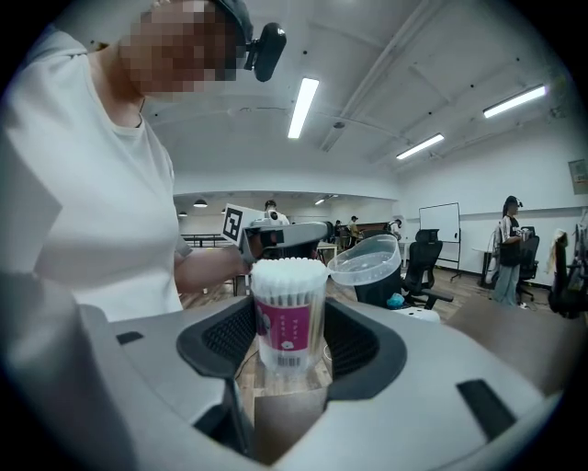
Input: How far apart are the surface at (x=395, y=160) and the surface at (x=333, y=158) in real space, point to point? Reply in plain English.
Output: As the crow flies, the surface at (x=395, y=160) to the surface at (x=333, y=158) is 219 centimeters.
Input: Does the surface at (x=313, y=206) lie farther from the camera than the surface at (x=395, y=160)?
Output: yep
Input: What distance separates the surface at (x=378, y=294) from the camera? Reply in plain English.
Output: The depth of the surface at (x=378, y=294) is 84 centimeters.
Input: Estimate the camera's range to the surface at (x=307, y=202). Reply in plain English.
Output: From where the picture was taken, the surface at (x=307, y=202) is about 633 centimeters away.
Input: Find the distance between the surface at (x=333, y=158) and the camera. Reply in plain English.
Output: Seen from the camera, the surface at (x=333, y=158) lies at a depth of 375 centimeters.
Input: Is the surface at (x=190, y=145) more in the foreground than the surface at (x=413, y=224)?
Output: yep
